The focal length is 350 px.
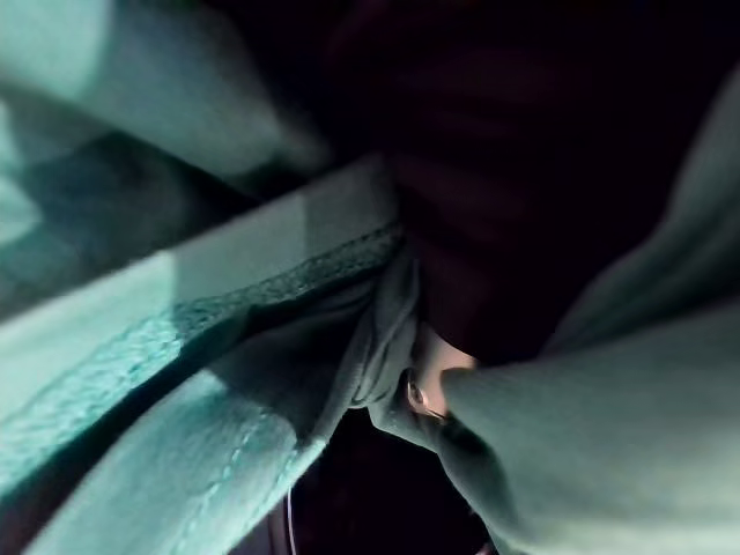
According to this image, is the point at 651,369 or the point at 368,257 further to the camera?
the point at 368,257

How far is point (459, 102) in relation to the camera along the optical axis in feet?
0.179

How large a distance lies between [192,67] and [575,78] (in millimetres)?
58

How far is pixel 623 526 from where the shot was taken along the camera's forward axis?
0.051 meters

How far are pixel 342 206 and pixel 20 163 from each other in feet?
0.202

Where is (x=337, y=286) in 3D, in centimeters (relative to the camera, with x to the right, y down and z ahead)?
(-0.9, -0.1, 7.2)

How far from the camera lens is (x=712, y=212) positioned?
3.9cm

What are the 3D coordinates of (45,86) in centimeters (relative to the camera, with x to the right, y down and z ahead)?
(-5.4, -3.3, 5.6)

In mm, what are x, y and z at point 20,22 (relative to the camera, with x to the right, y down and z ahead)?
(-52, -39, 49)

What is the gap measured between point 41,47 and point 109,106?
11 millimetres

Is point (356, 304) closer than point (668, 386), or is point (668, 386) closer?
point (668, 386)

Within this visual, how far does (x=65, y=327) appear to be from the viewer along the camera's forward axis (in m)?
0.055

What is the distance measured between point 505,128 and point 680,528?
0.061 metres

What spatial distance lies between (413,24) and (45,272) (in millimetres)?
78

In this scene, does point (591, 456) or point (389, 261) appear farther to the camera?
point (389, 261)

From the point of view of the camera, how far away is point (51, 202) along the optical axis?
0.220ft

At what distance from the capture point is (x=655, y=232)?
43mm

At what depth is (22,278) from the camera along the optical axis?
65mm

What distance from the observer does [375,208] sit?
67 mm

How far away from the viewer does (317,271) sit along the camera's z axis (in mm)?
68
